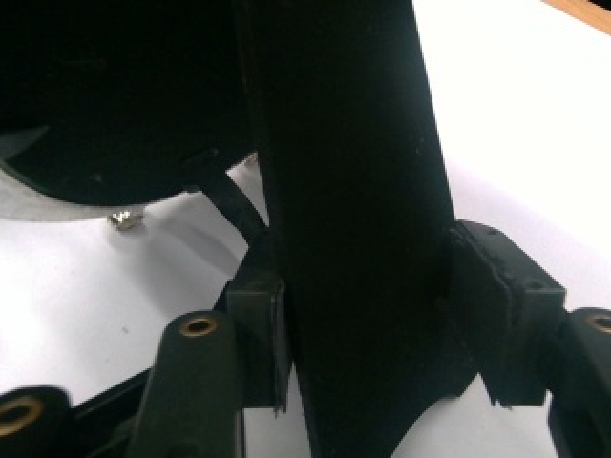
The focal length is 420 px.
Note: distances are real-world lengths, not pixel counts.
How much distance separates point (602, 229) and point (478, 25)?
0.17m

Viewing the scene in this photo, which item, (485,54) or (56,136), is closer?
(56,136)

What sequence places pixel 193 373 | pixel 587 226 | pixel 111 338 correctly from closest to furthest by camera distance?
pixel 193 373
pixel 111 338
pixel 587 226

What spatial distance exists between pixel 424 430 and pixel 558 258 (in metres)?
0.10

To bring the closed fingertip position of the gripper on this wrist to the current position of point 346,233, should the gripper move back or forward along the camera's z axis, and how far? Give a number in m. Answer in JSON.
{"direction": "back", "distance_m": 0.027}

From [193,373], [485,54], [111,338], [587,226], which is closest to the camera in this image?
[193,373]

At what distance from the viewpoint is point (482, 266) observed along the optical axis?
0.08m

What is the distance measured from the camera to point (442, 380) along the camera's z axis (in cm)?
10.3

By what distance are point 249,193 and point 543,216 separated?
131 millimetres

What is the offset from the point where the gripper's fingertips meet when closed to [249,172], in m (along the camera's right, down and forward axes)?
(-0.042, -0.030, 0.068)

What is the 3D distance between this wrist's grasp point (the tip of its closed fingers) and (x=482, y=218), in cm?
8.8

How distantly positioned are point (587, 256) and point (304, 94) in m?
0.15

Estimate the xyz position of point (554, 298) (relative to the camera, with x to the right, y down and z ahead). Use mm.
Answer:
(41, 11, 64)

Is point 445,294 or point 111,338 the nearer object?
point 445,294

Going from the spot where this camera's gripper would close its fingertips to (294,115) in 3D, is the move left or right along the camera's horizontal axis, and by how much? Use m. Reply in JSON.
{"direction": "left", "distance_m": 0.020}

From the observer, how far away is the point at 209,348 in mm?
62

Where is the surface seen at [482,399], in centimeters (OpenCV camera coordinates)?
(5.8, 5.6, 13.2)

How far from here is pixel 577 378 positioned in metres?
0.06

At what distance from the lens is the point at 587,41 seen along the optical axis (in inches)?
10.89

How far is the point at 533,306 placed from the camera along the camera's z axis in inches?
2.56

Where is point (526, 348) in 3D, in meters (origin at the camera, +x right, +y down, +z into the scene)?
(0.037, 0.020, 0.067)

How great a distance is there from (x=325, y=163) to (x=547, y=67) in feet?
0.79

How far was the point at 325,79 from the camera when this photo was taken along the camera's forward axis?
0.276 feet

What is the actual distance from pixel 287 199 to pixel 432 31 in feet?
0.77

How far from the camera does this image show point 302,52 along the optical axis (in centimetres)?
8.2

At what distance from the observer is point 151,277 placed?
0.489 ft
